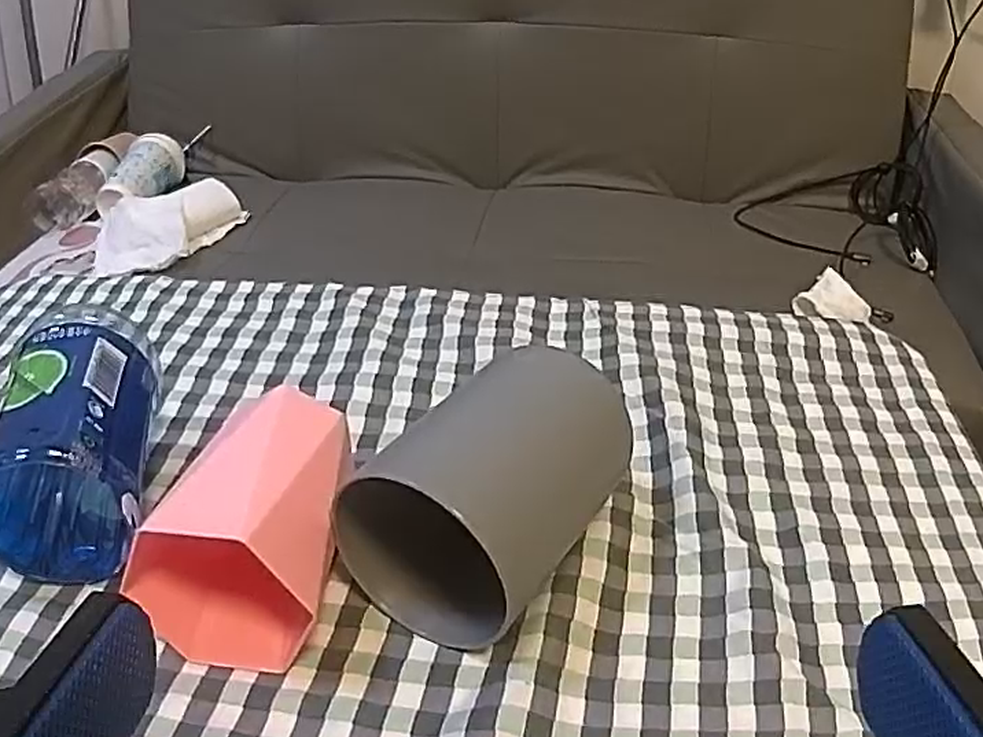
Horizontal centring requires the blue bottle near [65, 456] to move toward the right.
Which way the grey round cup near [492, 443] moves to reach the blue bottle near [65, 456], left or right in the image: left.
